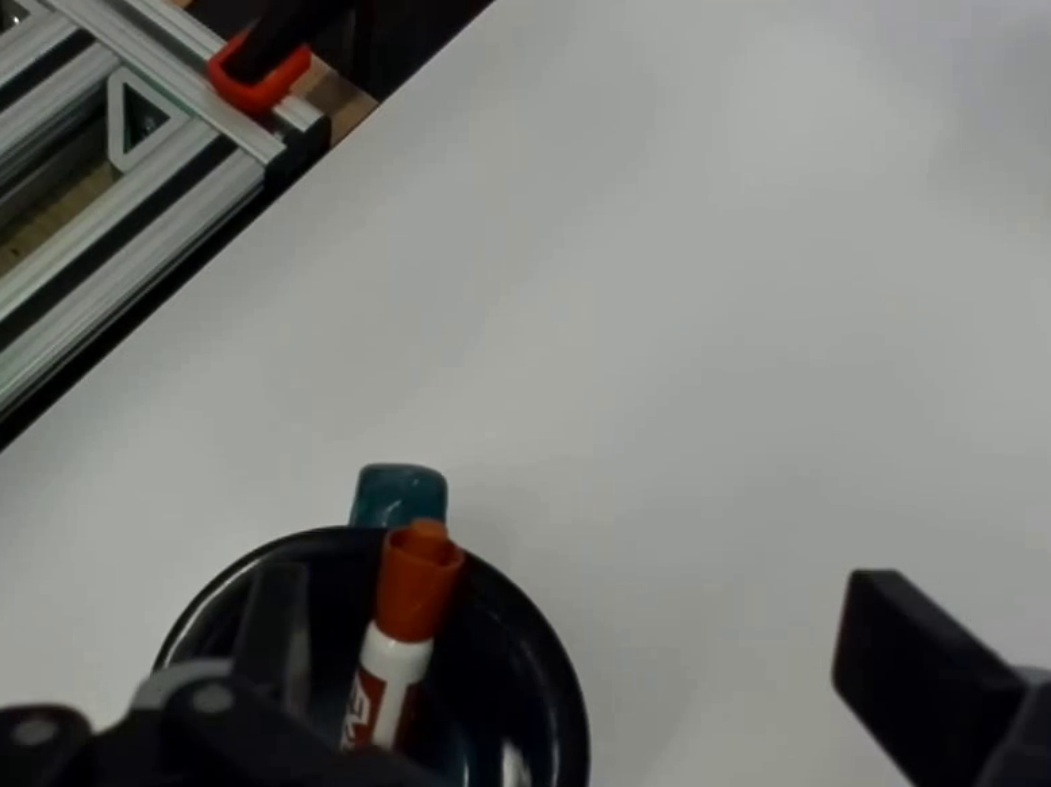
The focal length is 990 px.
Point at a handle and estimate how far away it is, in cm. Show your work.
Position in the image: (397, 496)
Endpoints: (354, 496), (447, 496)
Size in the image = 447 - 354 = 93 px
Real size ~ 2.5 cm
Distance from the camera = focal length * real size / size in the image = 990 * 2.5 / 93 = 26.6 cm
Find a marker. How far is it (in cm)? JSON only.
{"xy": [397, 641], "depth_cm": 23.0}
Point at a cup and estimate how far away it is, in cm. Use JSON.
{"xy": [505, 662], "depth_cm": 24.0}
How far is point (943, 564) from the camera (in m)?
0.365
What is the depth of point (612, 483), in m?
0.361
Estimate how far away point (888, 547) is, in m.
0.364
